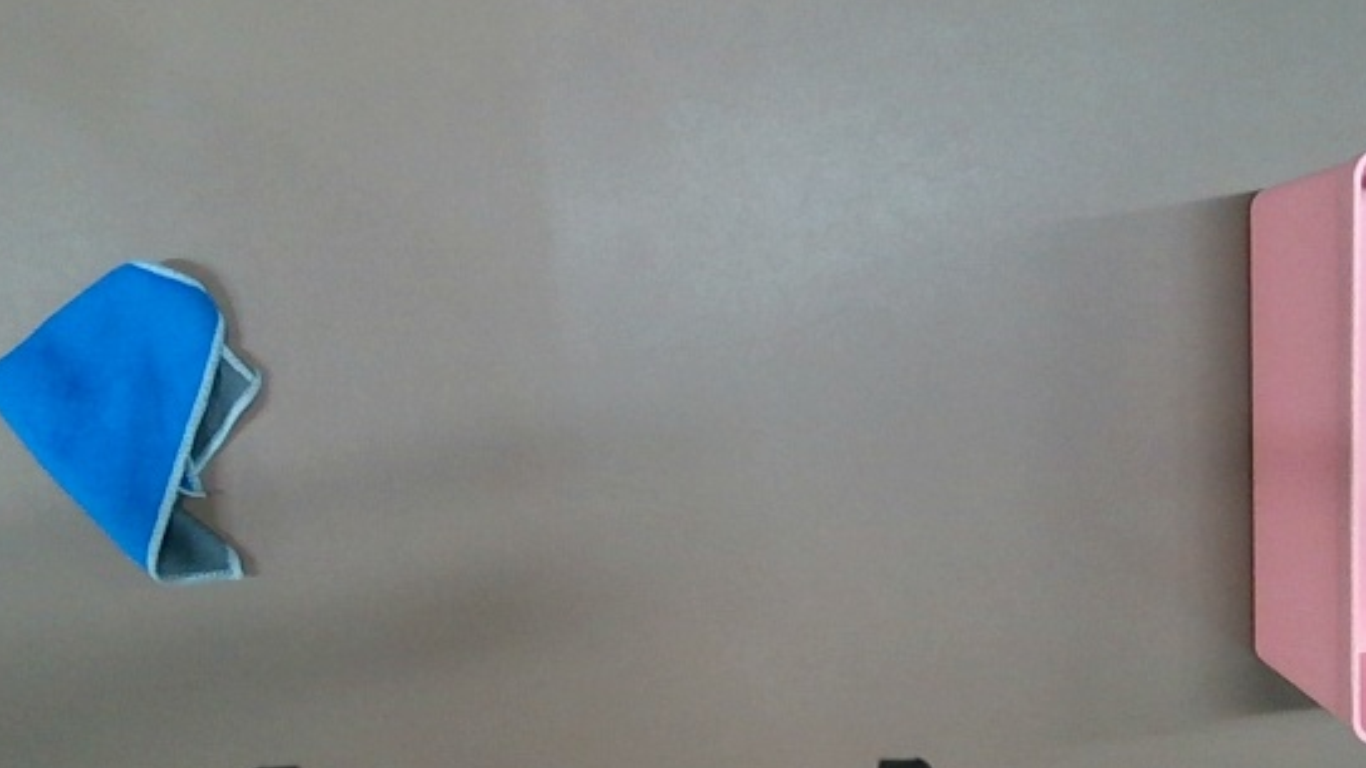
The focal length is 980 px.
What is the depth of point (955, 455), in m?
0.606
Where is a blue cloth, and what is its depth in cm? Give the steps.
Pixel: (121, 392)
Edge pixels: (79, 500), (247, 365)
Span in the image = sqrt((247 - 79)^2 + (500 - 365)^2) = 216 px
True span: about 13.0 cm
Depth = focal length * true span / span in the image = 980 * 13.0 / 216 = 59.0 cm
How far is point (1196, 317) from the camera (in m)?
0.597
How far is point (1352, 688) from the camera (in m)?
0.527
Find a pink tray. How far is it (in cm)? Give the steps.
Pixel: (1354, 242)
Edge pixels: (1354, 164), (1354, 729)
Span in the image = 729 - 164 = 565 px
True span: about 30.4 cm
Depth = focal length * true span / span in the image = 980 * 30.4 / 565 = 52.7 cm
